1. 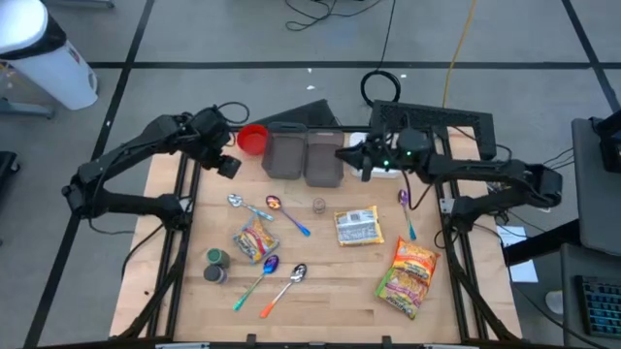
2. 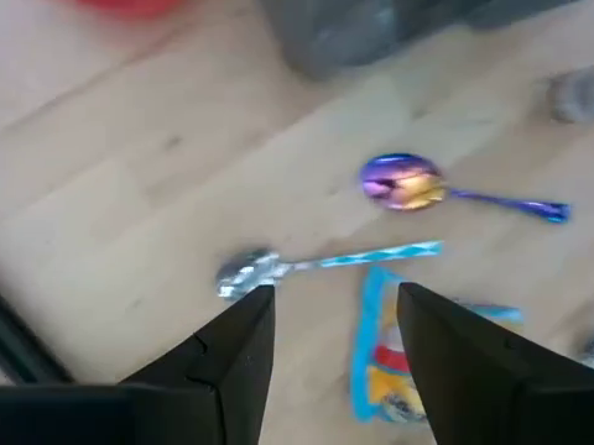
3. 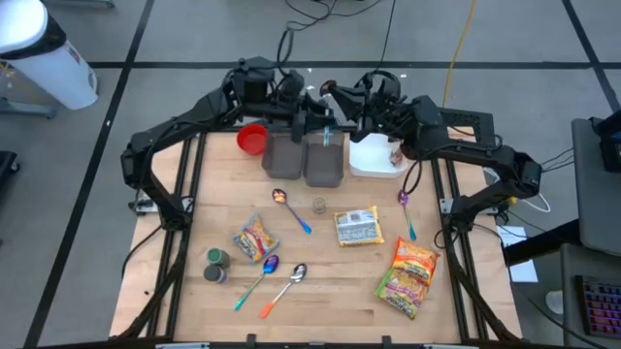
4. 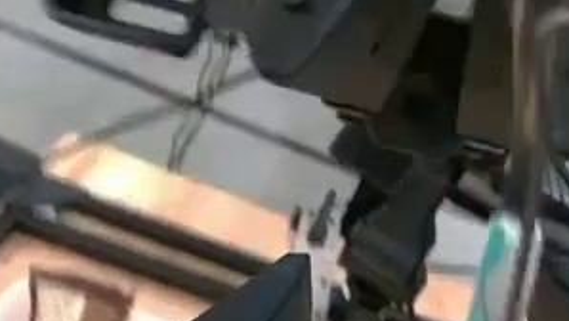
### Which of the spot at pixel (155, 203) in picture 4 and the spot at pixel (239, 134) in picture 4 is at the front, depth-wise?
The spot at pixel (155, 203) in picture 4.

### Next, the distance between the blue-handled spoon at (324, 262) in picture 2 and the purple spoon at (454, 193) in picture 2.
Around 12.1 centimetres.

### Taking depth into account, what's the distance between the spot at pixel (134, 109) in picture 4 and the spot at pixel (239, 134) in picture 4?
Around 40.4 centimetres.

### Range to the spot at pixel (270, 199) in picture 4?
Around 221.1 centimetres.

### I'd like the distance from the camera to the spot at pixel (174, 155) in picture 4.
Around 226.1 centimetres.

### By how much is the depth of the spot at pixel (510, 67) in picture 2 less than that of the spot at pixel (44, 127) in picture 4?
185.1 centimetres.

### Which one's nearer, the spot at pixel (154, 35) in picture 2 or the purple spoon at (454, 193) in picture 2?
The spot at pixel (154, 35) in picture 2.

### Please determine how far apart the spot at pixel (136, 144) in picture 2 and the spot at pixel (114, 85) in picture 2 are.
Around 3.9 centimetres.

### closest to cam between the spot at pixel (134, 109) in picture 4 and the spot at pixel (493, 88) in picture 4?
The spot at pixel (493, 88) in picture 4.

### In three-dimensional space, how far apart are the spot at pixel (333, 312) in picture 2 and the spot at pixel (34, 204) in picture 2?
Around 22.1 centimetres.

